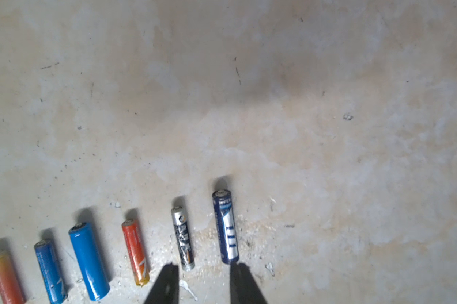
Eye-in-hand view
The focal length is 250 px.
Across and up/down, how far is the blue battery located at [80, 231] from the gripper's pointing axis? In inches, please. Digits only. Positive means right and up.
-3.0, -1.4
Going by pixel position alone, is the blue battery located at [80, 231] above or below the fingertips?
above
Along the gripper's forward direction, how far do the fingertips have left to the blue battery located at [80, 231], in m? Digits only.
0.057
